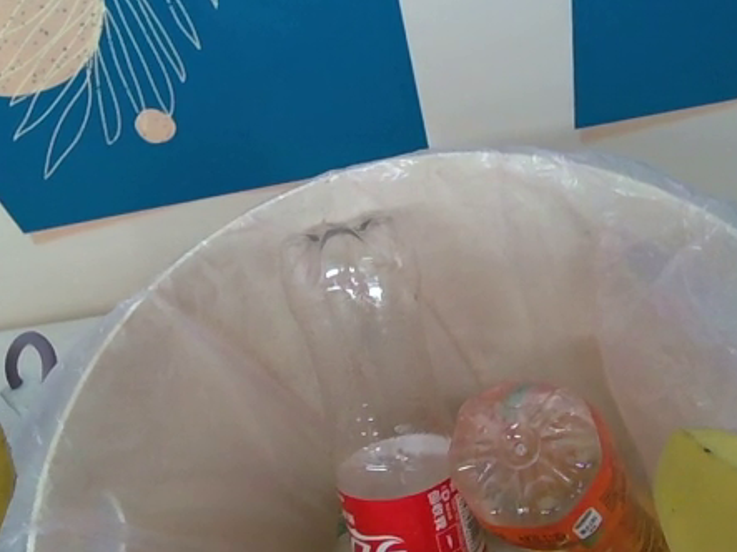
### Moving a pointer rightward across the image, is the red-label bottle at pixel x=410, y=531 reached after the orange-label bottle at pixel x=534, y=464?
no

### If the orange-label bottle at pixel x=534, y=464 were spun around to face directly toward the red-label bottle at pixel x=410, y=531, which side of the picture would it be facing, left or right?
left

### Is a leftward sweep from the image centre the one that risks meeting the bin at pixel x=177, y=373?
yes

